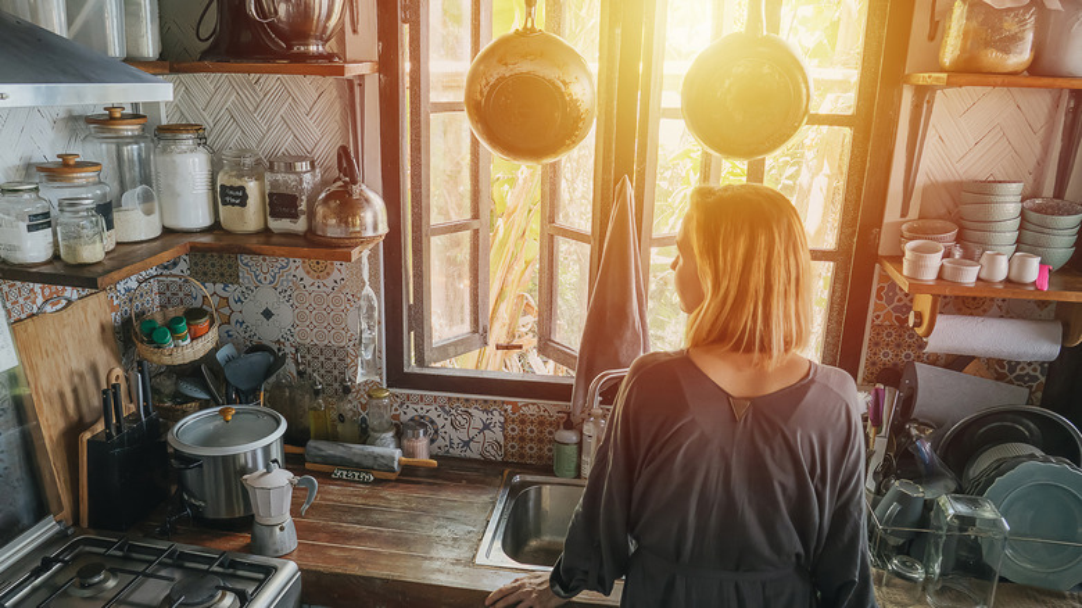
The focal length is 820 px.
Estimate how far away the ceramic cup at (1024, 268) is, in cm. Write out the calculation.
Opposite edges: (1008, 268), (1040, 268)
Physical size parallel to the image plane ~ 7.2 cm
Apparent size = 1040 - 1008 = 32 px
Distance from the camera = focal length * physical size / apparent size = 820 * 7.2 / 32 = 184.5 cm
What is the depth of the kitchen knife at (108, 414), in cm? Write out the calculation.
Opposite edges: (107, 388), (111, 439)
Physical size parallel to the image plane ~ 11.8 cm
Apparent size = sqrt((111 - 107)**2 + (439 - 388)**2) = 51 px
Distance from the camera = focal length * physical size / apparent size = 820 * 11.8 / 51 = 189.7 cm
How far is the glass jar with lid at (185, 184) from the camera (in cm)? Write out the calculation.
Opposite edges: (180, 123), (187, 232)
Physical size parallel to the image plane ~ 27.2 cm
Apparent size = sqrt((187 - 180)**2 + (232 - 123)**2) = 109 px
Distance from the camera = focal length * physical size / apparent size = 820 * 27.2 / 109 = 204.6 cm
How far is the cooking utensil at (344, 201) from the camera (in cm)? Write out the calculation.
Opposite edges: (344, 145), (344, 246)
Physical size parallel to the image plane ~ 24.9 cm
Apparent size = 246 - 145 = 101 px
Distance from the camera = focal length * physical size / apparent size = 820 * 24.9 / 101 = 202.2 cm
